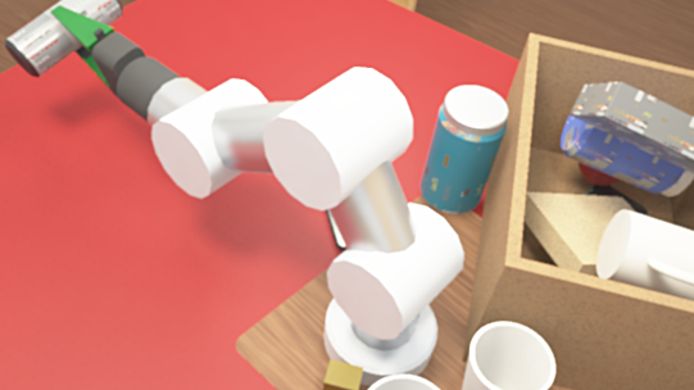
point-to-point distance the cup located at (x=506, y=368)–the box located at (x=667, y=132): 288mm
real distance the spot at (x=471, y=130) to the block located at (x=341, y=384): 313mm
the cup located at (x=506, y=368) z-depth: 700mm
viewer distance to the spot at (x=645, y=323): 628mm
